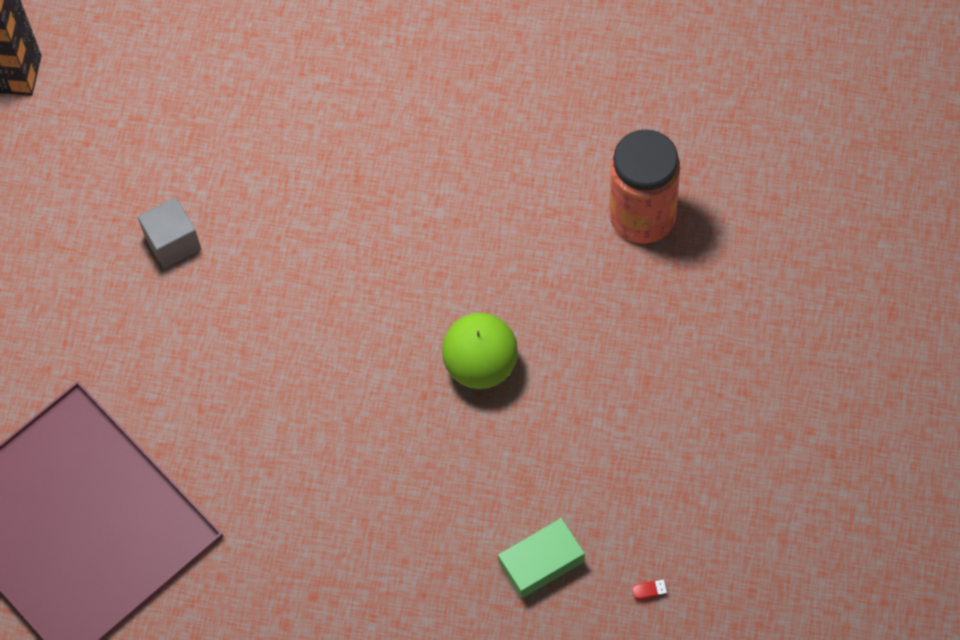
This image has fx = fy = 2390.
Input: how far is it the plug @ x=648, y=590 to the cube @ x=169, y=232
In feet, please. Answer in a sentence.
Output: Going straight from the plug @ x=648, y=590 to the cube @ x=169, y=232 covers 2.1 ft.
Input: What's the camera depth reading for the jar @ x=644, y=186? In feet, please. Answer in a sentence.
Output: The distance from the camera to the jar @ x=644, y=186 comes out to 8.1 ft.
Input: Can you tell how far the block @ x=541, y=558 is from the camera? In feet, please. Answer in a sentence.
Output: From where the picture was taken, the block @ x=541, y=558 is about 7.9 ft away.
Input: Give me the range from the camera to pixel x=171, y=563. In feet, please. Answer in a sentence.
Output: In this image, the depth of pixel x=171, y=563 is roughly 8.0 ft.
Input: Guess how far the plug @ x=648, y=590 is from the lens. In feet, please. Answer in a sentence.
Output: Relative to the camera, the plug @ x=648, y=590 sits at a depth of 7.9 ft.
